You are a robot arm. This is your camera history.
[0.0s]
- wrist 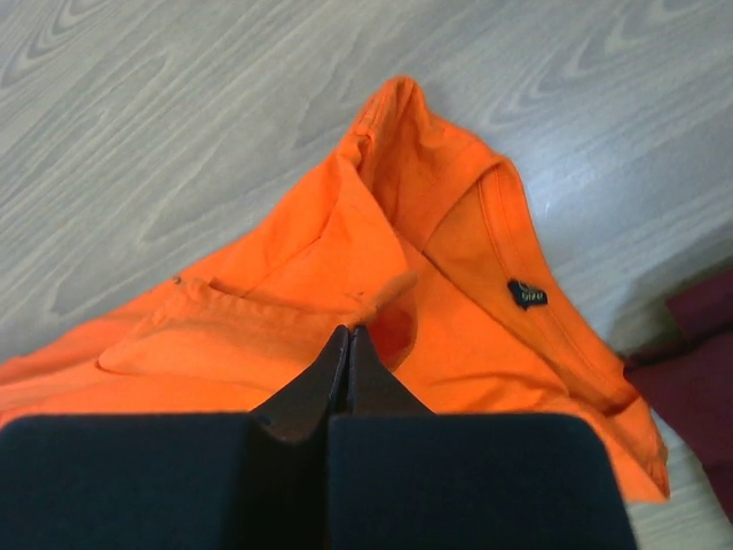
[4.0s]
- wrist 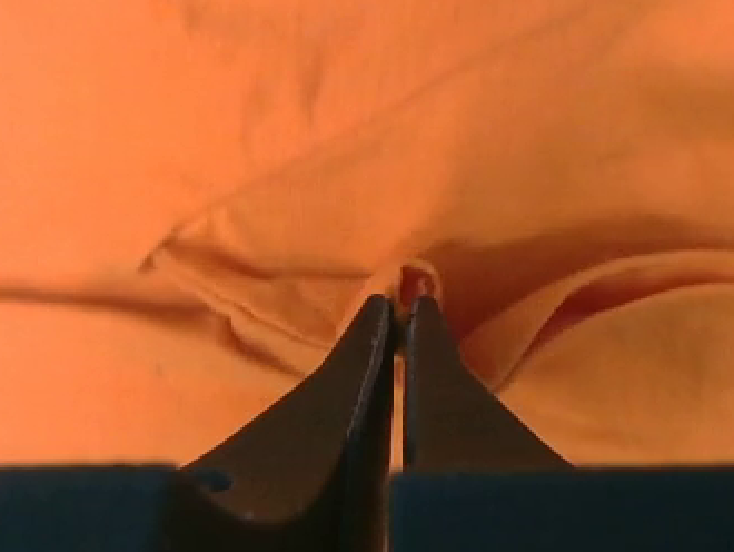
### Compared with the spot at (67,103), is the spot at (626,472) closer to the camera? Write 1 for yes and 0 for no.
1

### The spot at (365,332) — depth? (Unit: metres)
0.128 m

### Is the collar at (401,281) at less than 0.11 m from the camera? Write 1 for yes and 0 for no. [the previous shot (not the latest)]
0

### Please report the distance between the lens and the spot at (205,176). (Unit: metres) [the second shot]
0.177 m

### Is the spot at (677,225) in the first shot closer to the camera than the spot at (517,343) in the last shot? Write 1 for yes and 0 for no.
0

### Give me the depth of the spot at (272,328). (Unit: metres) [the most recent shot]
0.182 m

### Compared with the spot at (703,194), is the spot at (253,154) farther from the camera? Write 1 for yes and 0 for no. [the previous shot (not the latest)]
1

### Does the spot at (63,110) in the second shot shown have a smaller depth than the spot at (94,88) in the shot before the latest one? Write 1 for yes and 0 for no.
1

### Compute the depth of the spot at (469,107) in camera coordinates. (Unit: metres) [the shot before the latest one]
0.249 m

